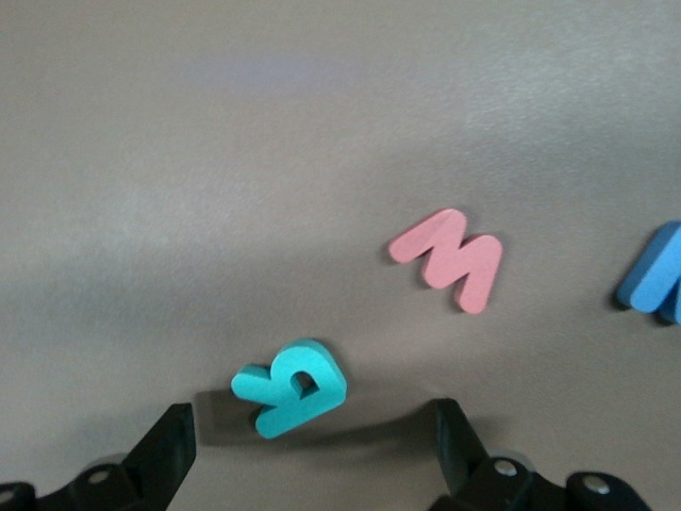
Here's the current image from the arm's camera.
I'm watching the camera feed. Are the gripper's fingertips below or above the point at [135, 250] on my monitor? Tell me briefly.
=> In the picture, the gripper's fingertips are below the point at [135, 250].
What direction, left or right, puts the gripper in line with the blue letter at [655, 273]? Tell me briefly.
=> To line up with the blue letter at [655, 273], the gripper must shift right.
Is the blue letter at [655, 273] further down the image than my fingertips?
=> No.
